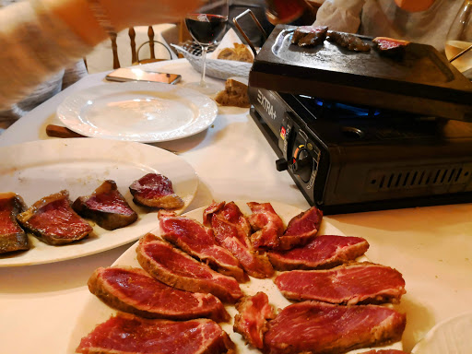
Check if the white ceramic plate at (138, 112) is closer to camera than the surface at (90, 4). No
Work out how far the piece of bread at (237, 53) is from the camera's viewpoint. 112.6 cm
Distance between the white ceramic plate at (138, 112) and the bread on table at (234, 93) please 18.1 cm
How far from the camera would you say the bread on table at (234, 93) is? 99.9 cm
